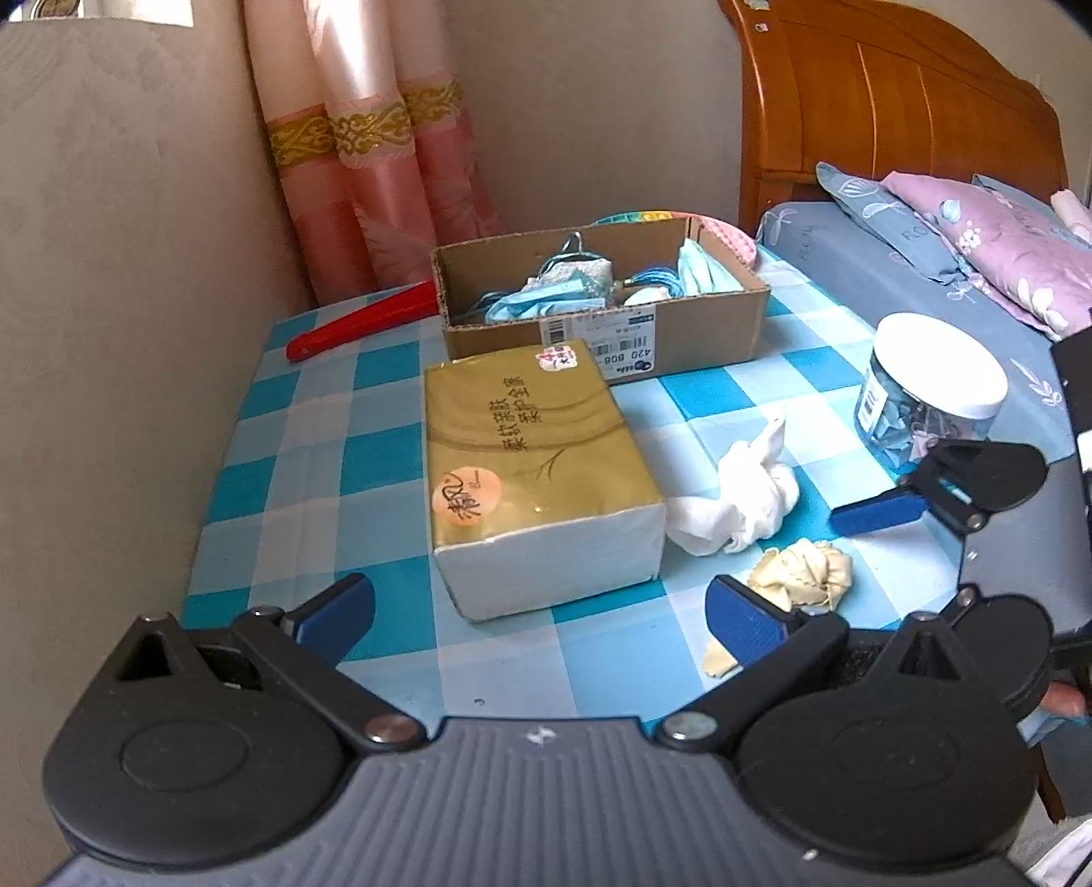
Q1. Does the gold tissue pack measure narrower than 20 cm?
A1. Yes.

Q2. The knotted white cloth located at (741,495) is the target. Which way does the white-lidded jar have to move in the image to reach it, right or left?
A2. Left.

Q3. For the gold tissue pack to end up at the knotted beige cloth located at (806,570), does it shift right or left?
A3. Right.

